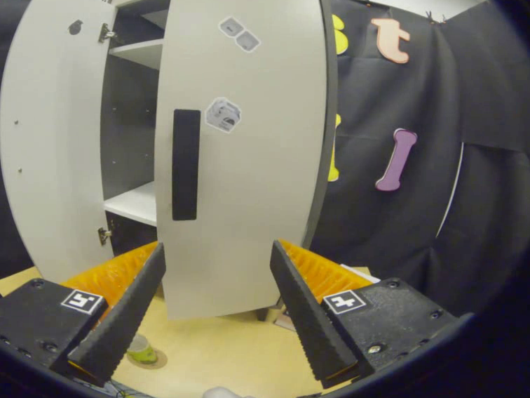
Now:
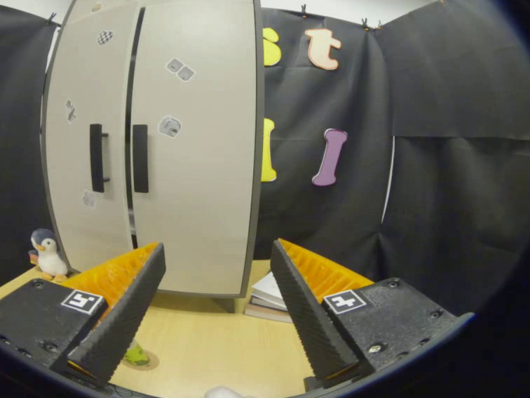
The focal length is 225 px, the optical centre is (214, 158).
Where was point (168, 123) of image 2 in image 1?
[222, 110]
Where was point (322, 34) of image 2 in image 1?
[390, 24]
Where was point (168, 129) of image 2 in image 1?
[222, 118]
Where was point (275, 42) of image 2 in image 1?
[340, 30]
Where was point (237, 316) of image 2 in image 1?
[266, 325]
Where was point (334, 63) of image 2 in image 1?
[404, 56]
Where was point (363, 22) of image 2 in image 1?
[428, 15]
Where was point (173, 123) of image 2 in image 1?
[229, 109]
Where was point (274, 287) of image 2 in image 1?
hidden
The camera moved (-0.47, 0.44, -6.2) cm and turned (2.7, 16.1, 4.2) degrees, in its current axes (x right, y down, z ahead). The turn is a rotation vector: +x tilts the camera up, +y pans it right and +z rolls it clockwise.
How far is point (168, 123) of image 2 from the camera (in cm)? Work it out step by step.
Same point in image 1: (222, 110)
Lens distortion: too large to triangulate
Depth ~ 40.6 cm
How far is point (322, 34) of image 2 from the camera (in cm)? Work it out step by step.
Same point in image 1: (390, 24)
Lens distortion: too large to triangulate
Depth ~ 90.3 cm
